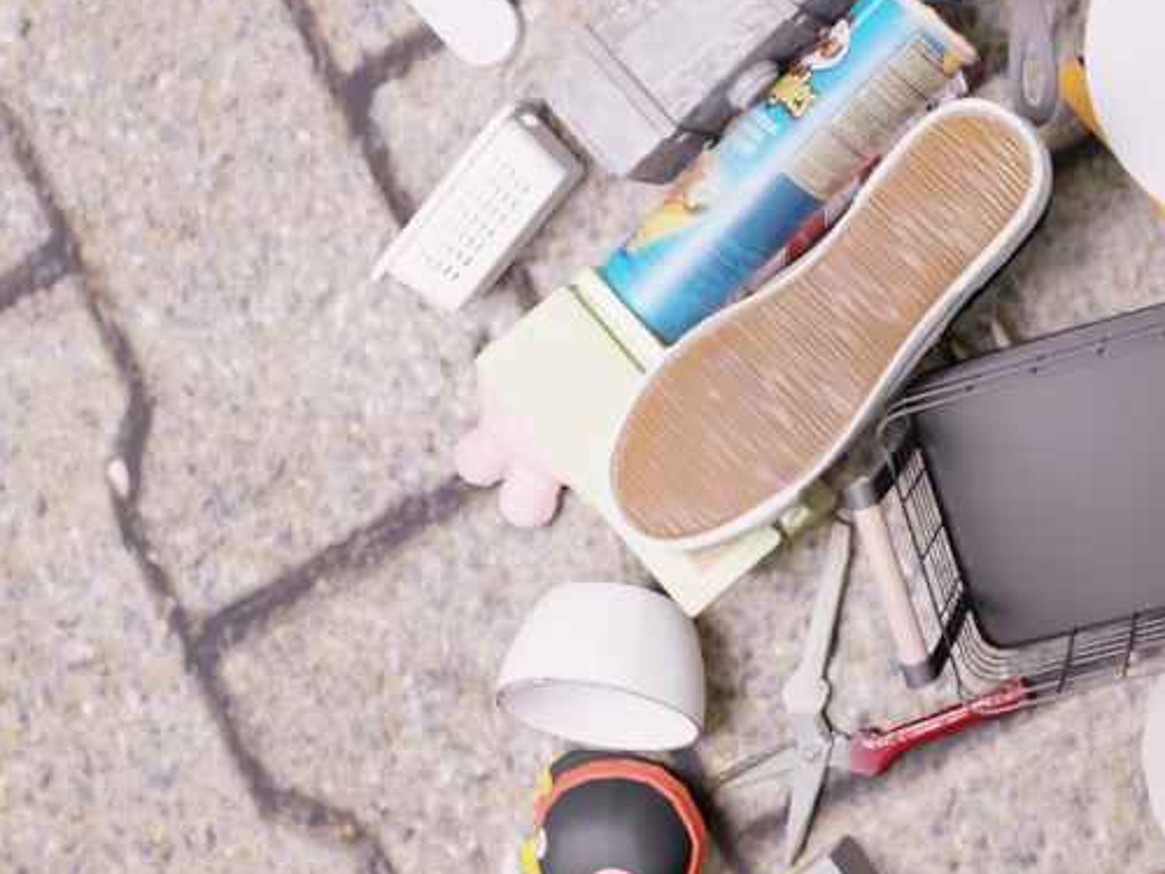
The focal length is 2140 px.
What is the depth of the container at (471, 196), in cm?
120.6
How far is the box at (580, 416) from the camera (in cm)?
116.5
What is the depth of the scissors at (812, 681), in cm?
119.4
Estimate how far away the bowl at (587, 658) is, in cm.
117.9
